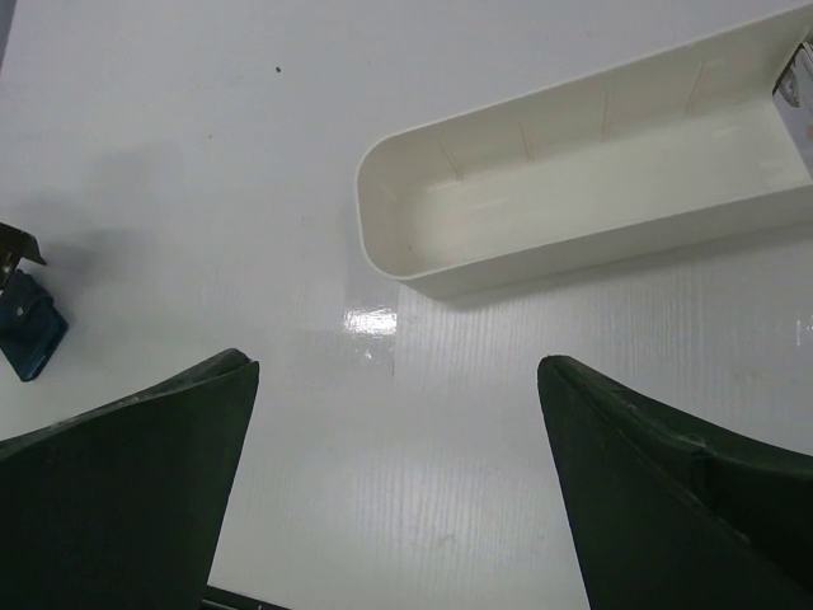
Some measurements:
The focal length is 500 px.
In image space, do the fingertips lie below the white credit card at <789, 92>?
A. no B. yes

B

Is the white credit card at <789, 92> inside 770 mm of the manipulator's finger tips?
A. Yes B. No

A

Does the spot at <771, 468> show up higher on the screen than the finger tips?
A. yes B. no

B

